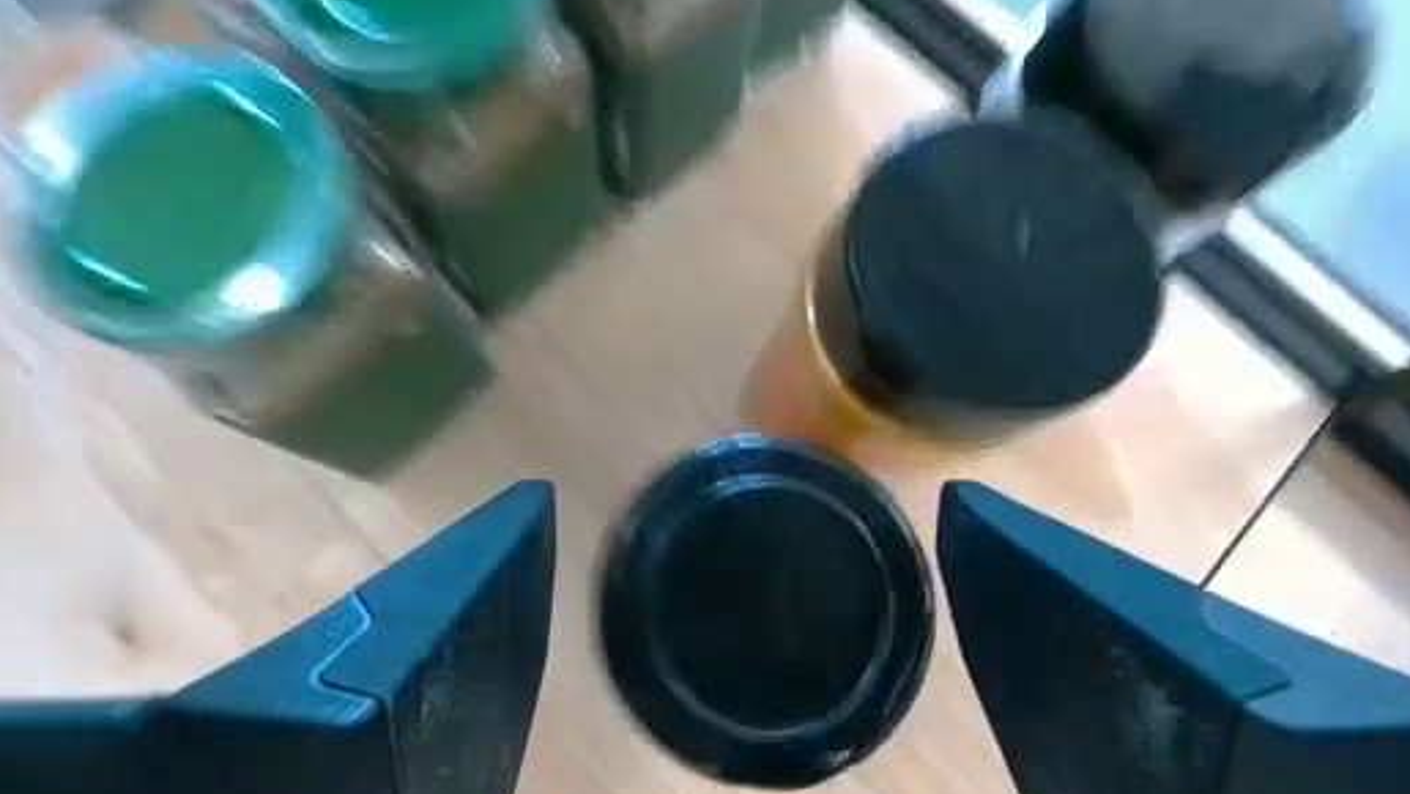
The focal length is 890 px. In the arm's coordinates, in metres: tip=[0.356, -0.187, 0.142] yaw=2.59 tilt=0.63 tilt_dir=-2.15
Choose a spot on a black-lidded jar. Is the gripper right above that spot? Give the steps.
Black-lidded jar: pixel (767, 606)
Where the gripper would land: (746, 518)
Error right in the picture ~ 0.002 m
Error up in the picture ~ -0.011 m
Picture right, in the arm's axes = (cos(yaw), sin(yaw)) = (cos(2.59), sin(2.59)) = (-0.852, 0.524)
Picture up, in the arm's axes = (-sin(yaw), cos(yaw)) = (-0.524, -0.852)
Move = error right * picture right + error up * picture up = 0.002 * (-0.852, 0.524) + (-0.011) * (-0.524, -0.852) = (0.004, 0.010) m
Target = tip + move = (0.356, -0.187) + (0.004, 0.010) = (0.360, -0.177) m
Distance to move = sqrt(0.004**2 + 0.010**2) = 0.011 m
Lined up (within 0.02 m)? 0.011 < 0.02, so yes
